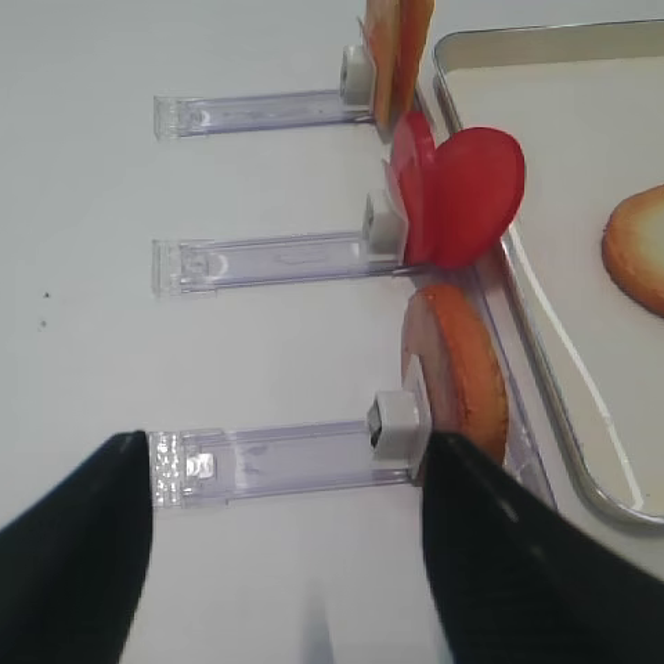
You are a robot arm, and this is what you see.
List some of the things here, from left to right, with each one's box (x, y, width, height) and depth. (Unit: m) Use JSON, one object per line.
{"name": "orange toy cheese slice", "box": [364, 0, 37, 131], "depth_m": 0.443}
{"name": "red toy tomato slice", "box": [390, 112, 50, 154], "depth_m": 0.360}
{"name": "orange toy cheese slice", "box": [391, 0, 43, 118], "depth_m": 0.410}
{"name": "round toy bread bun", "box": [403, 285, 105, 178], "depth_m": 0.252}
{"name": "red toy tomato slice", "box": [432, 127, 94, 141], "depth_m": 0.361}

